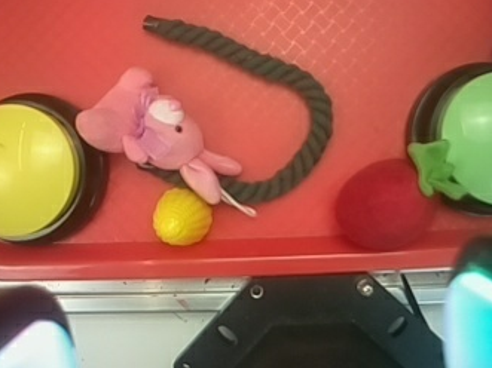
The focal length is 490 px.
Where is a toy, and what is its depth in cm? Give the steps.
Position in the image: (182, 218)
Edges: (153, 217), (211, 217)
Apparent size = 211 - 153 = 58 px
Real size ≈ 3.1 cm
Distance from the camera = focal length · real size / apparent size = 490 · 3.1 / 58 = 26.2 cm
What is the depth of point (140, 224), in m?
0.28
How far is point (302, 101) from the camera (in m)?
0.29
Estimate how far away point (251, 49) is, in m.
0.28
